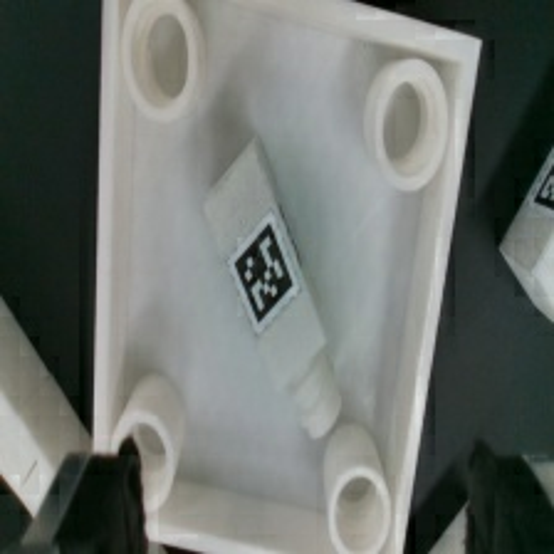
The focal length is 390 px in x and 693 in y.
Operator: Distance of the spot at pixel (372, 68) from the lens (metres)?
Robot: It's 0.20 m away.
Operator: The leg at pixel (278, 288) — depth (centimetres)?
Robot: Approximately 18 cm.
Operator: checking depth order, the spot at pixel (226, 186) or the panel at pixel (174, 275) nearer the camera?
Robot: The spot at pixel (226, 186), I think.
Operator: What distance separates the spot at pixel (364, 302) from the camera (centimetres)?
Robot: Estimated at 21 cm.
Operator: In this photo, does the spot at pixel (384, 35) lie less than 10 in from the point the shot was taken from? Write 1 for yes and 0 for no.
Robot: 1
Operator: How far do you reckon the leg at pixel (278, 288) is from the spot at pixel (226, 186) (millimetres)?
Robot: That's roughly 35 mm.
